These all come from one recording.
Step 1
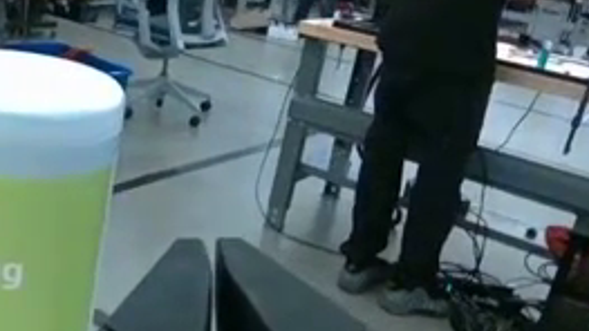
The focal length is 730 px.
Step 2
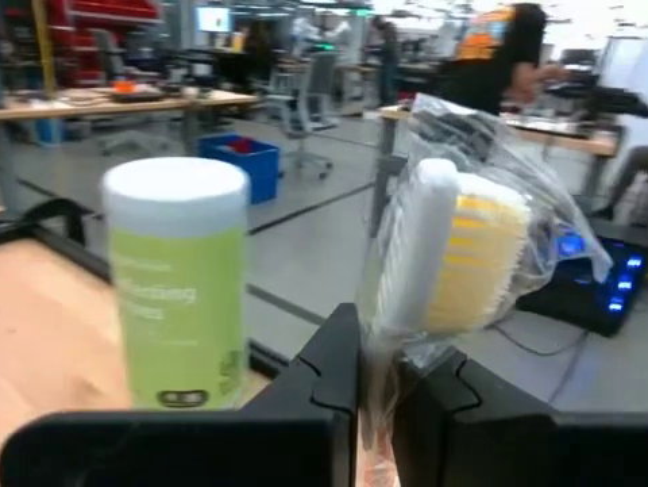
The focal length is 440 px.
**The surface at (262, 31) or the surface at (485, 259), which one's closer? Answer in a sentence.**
That's the surface at (485, 259).

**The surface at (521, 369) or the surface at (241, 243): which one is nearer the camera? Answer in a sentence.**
I'd say the surface at (241, 243).

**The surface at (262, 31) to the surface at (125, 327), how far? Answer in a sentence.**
I get 17 feet.

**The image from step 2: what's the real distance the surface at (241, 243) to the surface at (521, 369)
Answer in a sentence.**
The distance is about 6 feet.

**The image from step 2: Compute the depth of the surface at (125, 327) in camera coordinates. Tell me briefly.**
Around 1 foot.

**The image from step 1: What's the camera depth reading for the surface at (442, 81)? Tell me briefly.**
Roughly 7 feet.

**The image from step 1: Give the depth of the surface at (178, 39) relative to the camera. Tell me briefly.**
About 12 feet from the camera.

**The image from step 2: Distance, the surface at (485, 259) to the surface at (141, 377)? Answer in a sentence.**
It comes to 1 foot.

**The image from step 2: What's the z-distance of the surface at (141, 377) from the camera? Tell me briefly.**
1 foot or so.

